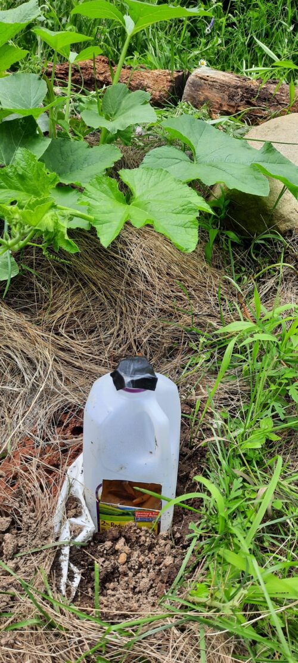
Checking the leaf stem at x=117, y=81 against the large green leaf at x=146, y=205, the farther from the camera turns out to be the leaf stem.
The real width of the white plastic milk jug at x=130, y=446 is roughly 0.14 m.
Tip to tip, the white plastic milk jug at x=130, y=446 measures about 0.25 m.
